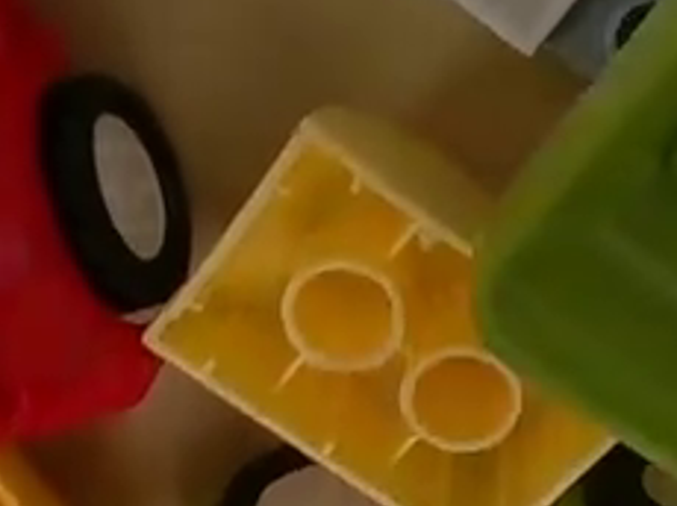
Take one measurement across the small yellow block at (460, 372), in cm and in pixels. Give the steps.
Actual size ≈ 4.6 cm
Edge pixels: (241, 212), (588, 466)
Size in the image = sqrt((588 - 241)^2 + (466 - 212)^2) = 430 px
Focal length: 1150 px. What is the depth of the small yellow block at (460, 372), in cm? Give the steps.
Distance from the camera = focal length * actual size / size in the image = 1150 * 4.6 / 430 = 12.3 cm
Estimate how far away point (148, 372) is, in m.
0.13
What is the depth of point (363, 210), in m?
0.12
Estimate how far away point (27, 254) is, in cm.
12.0
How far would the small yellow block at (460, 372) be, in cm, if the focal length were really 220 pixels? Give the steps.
Distance from the camera = focal length * actual size / size in the image = 220 * 4.6 / 430 = 2.4 cm
